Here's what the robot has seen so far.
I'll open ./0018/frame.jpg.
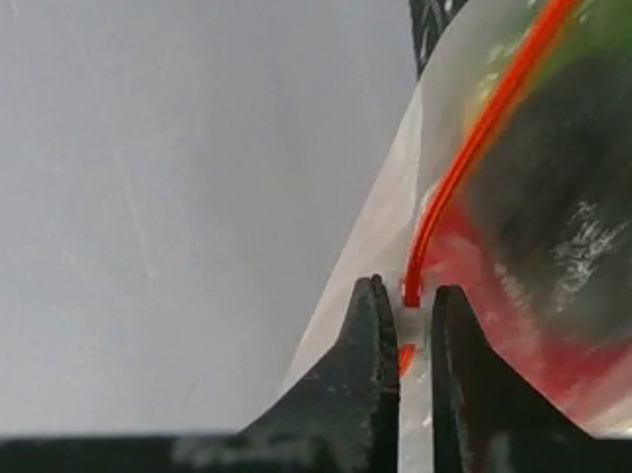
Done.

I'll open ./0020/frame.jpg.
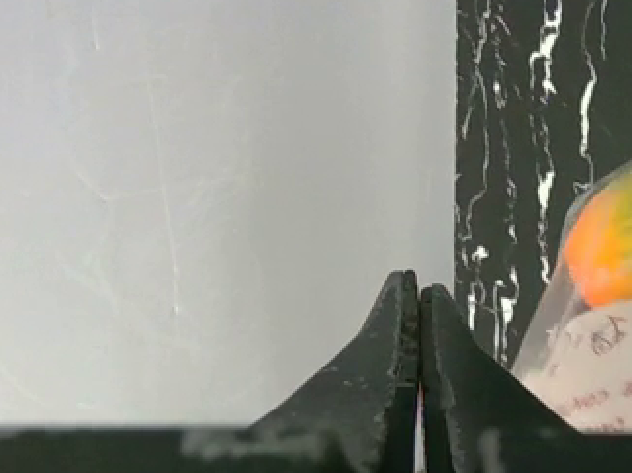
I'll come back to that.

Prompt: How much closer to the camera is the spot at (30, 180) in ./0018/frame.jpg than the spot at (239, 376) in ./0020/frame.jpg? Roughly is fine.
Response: 11 centimeters

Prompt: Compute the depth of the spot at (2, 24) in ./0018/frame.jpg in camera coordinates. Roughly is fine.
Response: Approx. 51 centimeters

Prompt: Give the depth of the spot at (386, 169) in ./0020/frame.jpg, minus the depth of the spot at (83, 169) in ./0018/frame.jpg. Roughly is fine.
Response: 9 centimeters

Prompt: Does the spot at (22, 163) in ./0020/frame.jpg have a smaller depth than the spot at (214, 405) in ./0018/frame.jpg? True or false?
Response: True

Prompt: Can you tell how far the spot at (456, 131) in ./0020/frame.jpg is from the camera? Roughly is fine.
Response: Approx. 59 centimeters

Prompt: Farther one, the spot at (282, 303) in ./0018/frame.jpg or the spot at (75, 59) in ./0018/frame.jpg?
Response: The spot at (282, 303) in ./0018/frame.jpg

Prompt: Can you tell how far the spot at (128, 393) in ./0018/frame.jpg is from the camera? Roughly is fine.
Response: Approx. 63 centimeters

